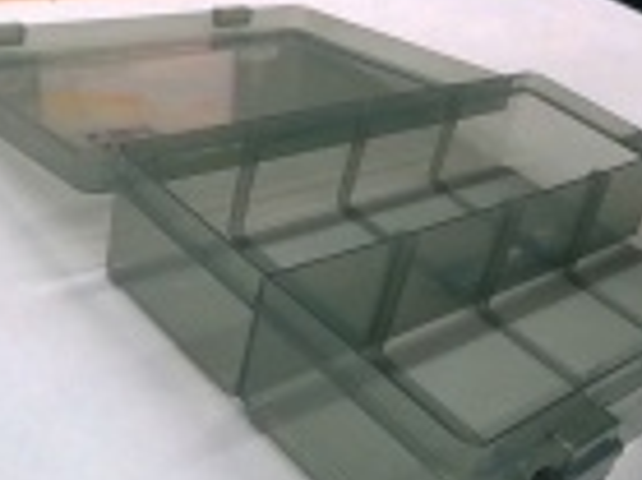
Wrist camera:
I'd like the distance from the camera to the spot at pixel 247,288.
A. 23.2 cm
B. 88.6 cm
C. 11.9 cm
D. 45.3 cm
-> A
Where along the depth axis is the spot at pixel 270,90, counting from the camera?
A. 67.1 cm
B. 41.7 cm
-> B
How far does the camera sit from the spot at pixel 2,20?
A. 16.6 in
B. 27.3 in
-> A
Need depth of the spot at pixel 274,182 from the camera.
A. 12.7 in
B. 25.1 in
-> A
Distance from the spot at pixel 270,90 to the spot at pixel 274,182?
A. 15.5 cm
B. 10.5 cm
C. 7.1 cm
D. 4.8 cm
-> B
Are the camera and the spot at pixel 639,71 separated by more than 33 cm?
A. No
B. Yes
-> B
